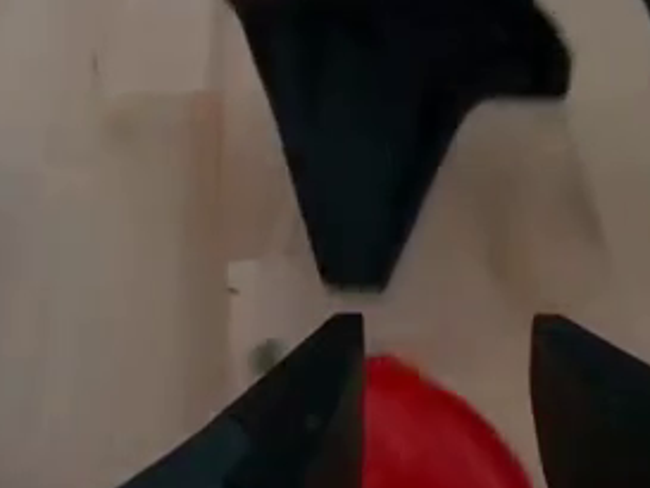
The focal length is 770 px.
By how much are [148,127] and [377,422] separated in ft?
0.548

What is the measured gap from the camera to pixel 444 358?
0.851 feet

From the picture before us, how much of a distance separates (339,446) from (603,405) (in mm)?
27

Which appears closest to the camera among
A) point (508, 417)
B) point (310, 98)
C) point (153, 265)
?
point (310, 98)

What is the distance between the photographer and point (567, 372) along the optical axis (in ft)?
0.285

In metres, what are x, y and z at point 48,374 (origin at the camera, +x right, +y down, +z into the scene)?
(-0.088, 0.042, 0.254)

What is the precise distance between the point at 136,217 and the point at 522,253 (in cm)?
14.2

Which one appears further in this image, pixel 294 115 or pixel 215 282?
pixel 215 282

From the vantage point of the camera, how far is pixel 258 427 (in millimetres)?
73

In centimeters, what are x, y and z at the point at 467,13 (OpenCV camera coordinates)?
(3.4, -5.4, 17.8)

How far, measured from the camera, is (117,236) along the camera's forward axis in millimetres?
281

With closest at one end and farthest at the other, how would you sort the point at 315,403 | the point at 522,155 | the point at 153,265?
the point at 315,403 < the point at 153,265 < the point at 522,155

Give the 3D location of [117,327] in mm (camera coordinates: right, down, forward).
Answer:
(-68, 27, 263)

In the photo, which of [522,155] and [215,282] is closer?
[215,282]

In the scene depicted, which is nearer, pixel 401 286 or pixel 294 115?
pixel 294 115

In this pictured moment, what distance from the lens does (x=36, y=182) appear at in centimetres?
29.3

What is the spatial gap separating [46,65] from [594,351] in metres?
0.286

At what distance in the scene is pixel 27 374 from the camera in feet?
0.834

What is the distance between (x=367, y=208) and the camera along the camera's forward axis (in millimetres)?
199

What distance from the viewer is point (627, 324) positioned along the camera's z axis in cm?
26.7

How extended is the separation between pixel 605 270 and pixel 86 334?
184 mm

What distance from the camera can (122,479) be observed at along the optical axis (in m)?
0.238

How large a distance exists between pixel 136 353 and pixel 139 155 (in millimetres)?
81
